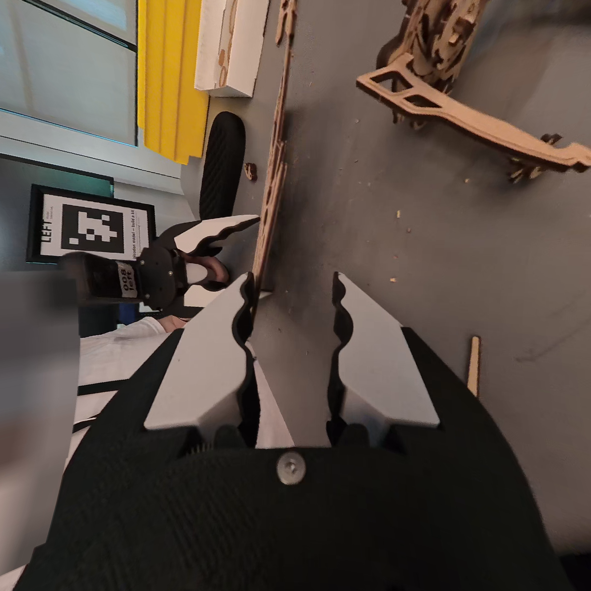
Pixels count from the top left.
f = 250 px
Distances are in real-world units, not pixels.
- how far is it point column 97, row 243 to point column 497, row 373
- 986 mm
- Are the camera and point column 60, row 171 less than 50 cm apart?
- No
